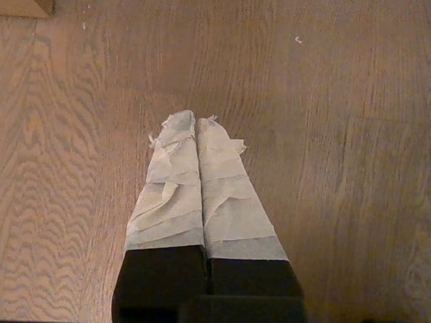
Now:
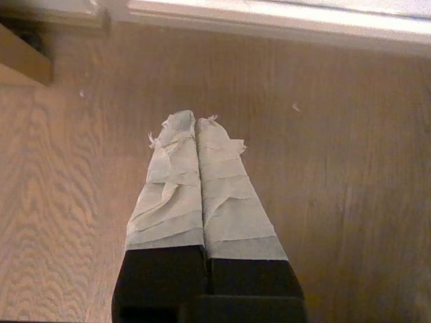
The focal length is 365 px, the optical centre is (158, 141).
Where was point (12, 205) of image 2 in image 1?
[14, 137]
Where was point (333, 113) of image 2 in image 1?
[335, 45]
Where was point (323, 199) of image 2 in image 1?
[324, 131]
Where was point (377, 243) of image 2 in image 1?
[378, 175]
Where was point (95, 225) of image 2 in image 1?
[97, 158]
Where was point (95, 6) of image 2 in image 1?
out of view
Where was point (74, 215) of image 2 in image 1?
[76, 147]
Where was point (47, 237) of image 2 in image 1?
[49, 170]
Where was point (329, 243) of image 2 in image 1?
[330, 175]
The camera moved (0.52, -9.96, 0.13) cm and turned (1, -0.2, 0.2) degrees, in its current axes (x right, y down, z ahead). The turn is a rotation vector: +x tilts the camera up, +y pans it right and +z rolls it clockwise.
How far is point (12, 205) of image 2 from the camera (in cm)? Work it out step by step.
In image 1: (14, 137)
Lens distortion: small
With the camera's turn undone = (14, 137) rotated by (-1, 0.2, -0.2) degrees = (15, 144)
Parallax in y = 144 - 205 = -61 px
Pixels from centre = 144 - 141 = 3 px
Depth = (focal length * move down - pixels from centre * move ahead) / parallax = (365 * (-9.96) - 3 * 0.13) / (-61) = (-3635.4 - 0.39) / (-61) = -3635.79 / (-61) = 59.6 cm
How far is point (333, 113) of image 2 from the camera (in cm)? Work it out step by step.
In image 1: (335, 45)
Lens distortion: small
With the camera's turn undone = (335, 45) rotated by (-1, 0.2, -0.2) degrees = (335, 51)
Parallax in y = 51 - 113 = -62 px
Pixels from centre = 51 - 141 = -90 px
Depth = (focal length * move down - pixels from centre * move ahead) / parallax = (365 * (-9.96) - (-90) * 0.13) / (-62) = (-3635.4 - (-11.7)) / (-62) = -3623.7 / (-62) = 58.4 cm
